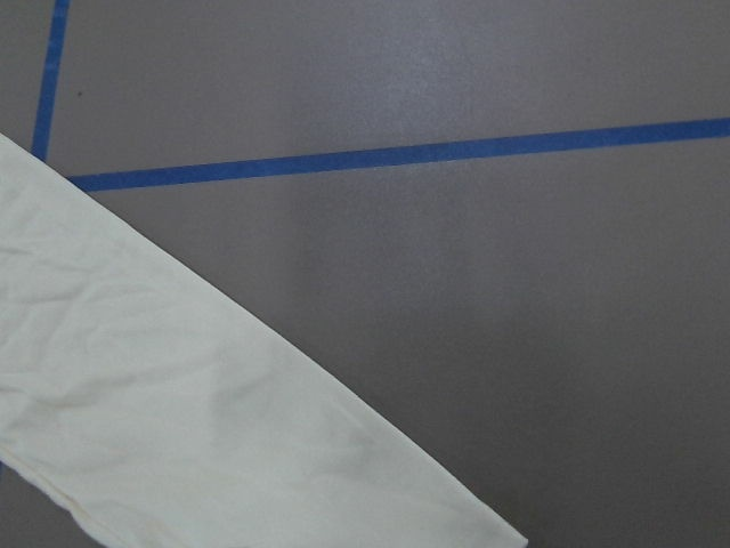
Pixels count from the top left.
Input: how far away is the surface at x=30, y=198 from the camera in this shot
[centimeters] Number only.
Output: 28.8
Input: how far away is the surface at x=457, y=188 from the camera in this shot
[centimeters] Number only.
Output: 26.4
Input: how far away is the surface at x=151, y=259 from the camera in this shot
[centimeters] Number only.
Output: 27.2
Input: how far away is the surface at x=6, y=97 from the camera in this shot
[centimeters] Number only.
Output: 31.0
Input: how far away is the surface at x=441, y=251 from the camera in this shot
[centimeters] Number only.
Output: 25.7
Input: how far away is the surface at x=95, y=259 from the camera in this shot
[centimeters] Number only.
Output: 27.5
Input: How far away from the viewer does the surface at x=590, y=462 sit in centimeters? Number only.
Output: 22.5
